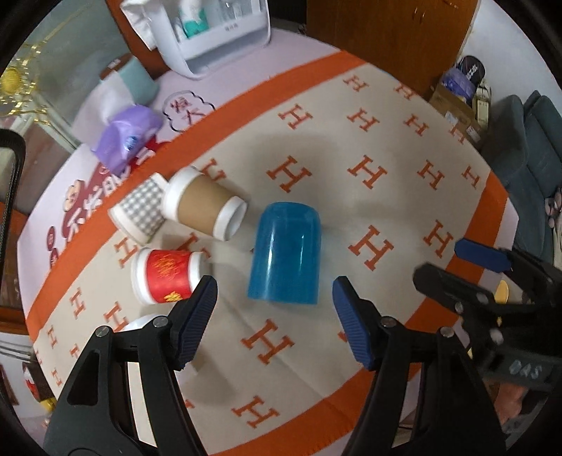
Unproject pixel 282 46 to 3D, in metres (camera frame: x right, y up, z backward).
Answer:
(0.019, 0.488, -0.457)

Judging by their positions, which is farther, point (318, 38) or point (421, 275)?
point (318, 38)

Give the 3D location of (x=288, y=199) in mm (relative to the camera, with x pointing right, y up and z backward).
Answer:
(18, 30, -299)

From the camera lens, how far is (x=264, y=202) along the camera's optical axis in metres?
0.300

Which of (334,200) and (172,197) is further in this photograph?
(334,200)

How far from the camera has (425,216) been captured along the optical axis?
0.276 m

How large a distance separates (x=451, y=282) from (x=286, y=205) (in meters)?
0.185

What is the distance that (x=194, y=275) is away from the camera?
216 millimetres

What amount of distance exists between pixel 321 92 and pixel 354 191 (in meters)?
0.229

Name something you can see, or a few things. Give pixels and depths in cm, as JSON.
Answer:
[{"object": "orange-and-cream cloth", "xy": [386, 196], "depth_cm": 29.0}]

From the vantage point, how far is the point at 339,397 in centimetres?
20.4

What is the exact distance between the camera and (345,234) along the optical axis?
0.277 m

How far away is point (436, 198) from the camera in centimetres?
28.4

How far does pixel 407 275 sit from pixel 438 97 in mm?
1839

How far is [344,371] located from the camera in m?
0.218

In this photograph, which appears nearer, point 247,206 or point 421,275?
point 421,275

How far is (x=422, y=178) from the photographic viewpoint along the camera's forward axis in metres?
0.297

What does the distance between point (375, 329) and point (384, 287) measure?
0.680 feet
